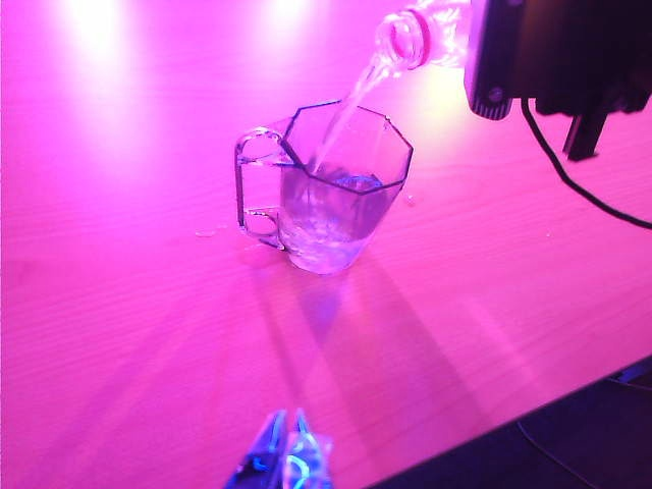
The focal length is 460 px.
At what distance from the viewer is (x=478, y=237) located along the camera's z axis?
405 millimetres

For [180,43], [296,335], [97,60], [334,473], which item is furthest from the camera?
[180,43]

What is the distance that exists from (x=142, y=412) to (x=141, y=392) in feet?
0.038

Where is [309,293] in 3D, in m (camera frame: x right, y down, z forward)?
(-0.019, 0.035, 0.335)

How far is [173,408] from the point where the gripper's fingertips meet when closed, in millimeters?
203

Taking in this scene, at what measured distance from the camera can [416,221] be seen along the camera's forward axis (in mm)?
401

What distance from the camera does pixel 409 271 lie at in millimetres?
367

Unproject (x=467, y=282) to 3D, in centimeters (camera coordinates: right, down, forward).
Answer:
(10.7, 3.0, 37.3)

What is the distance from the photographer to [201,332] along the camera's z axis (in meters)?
0.301

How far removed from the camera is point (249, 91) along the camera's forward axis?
0.457 metres

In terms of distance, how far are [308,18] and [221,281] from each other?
0.384 metres

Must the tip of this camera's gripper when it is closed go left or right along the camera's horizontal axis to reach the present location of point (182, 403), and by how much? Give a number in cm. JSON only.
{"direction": "left", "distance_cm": 8.0}

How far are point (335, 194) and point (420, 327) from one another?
0.424 ft

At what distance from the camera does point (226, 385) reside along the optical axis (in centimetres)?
28.4

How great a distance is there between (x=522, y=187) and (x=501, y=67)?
238mm

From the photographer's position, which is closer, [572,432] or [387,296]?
[387,296]

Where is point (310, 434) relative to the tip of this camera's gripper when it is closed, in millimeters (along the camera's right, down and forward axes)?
(-5, 75, 184)

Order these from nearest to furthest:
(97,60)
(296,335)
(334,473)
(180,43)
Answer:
(334,473)
(296,335)
(97,60)
(180,43)

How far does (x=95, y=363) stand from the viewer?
0.905ft

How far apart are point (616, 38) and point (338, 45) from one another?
0.356 m

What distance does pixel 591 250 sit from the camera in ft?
1.401

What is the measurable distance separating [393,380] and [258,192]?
0.599ft

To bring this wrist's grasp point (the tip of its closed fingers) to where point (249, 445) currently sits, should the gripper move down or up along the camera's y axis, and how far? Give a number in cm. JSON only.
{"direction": "down", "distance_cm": 7.7}

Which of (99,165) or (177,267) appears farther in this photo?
(99,165)

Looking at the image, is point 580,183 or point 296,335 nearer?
point 296,335

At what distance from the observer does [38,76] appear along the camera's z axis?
40.7 centimetres

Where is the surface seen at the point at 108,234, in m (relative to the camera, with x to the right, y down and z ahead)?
(-0.160, -0.008, 0.329)
